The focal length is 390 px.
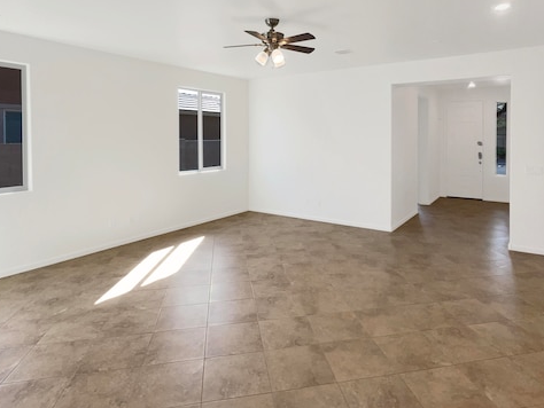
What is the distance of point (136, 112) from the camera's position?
5.91 metres

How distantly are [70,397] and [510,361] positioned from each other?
2821 millimetres

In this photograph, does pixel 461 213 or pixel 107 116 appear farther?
pixel 461 213

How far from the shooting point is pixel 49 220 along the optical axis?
4.99m

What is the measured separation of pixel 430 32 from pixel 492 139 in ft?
19.8

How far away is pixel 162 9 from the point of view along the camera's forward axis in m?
3.73

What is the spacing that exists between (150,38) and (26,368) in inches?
146

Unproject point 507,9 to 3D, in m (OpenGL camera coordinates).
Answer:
(2.20, 1.81, -3.49)

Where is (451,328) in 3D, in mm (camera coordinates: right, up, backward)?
(1449, -1003, -3010)

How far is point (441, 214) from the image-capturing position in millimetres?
7625

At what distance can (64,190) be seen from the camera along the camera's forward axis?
513cm

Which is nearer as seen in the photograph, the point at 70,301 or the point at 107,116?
the point at 70,301

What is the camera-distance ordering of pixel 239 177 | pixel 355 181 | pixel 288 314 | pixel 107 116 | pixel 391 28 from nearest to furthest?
pixel 288 314, pixel 391 28, pixel 107 116, pixel 355 181, pixel 239 177

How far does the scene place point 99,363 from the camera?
8.92ft

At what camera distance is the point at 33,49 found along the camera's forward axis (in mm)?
4676

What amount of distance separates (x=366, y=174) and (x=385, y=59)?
1.84m

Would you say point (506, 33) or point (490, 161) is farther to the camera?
point (490, 161)

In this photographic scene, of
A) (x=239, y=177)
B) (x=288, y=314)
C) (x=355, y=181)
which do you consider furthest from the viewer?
(x=239, y=177)

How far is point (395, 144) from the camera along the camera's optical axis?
20.6 feet

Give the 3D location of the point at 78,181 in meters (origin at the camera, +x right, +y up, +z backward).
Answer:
(-2.54, 0.29, -5.27)

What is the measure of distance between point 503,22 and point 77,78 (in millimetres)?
5026

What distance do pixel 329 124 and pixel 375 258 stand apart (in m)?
2.86

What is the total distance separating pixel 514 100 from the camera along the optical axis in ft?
16.1
